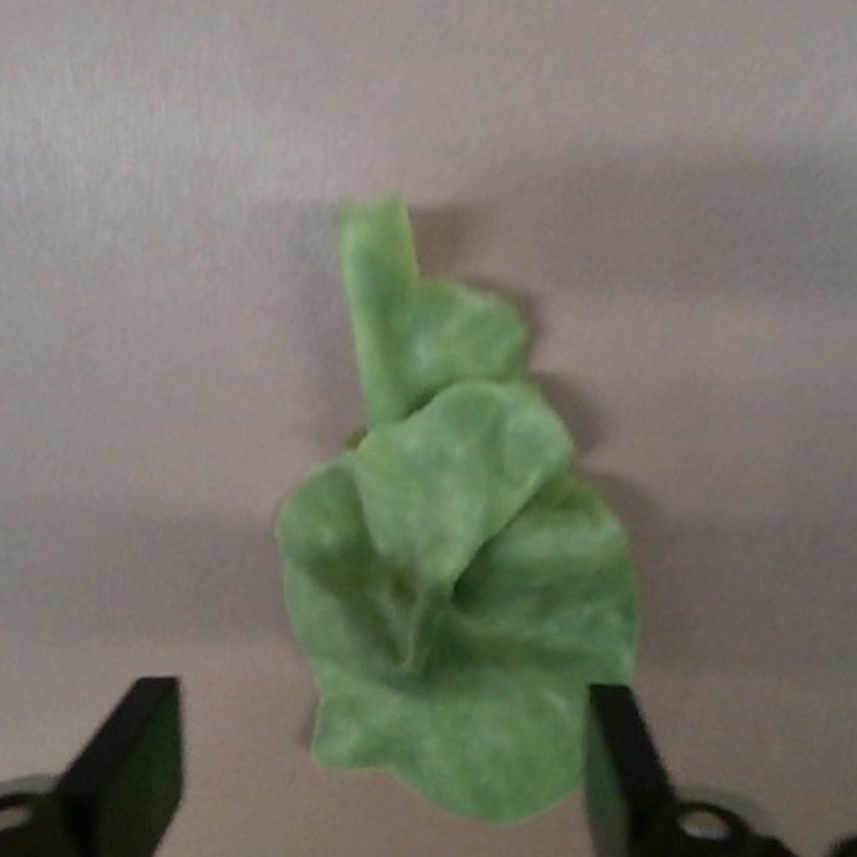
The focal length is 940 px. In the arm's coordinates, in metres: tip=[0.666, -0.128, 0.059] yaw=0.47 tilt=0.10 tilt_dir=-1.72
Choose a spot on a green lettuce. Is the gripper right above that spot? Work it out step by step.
Green lettuce: pixel (460, 576)
Going straight down, the gripper lands at: (409, 631)
Gap right in the picture: about 0.012 m
Gap up in the picture: about 0.013 m
Picture right, in the arm's axes = (cos(yaw), sin(yaw)) = (cos(0.47), sin(0.47)) = (0.892, 0.453)
Picture up, in the arm's axes = (-sin(yaw), cos(yaw)) = (-0.453, 0.892)
Move = gap right * picture right + gap up * picture up = 0.012 * (0.892, 0.453) + 0.013 * (-0.453, 0.892) = (0.005, 0.017) m
Goal = tip + move = (0.666, -0.128) + (0.005, 0.017) = (0.671, -0.111) m
Distance to move = sqrt(0.005^2 + 0.017^2) = 0.018 m
Lined up (within 0.02 m)? 0.018 < 0.02, so yes
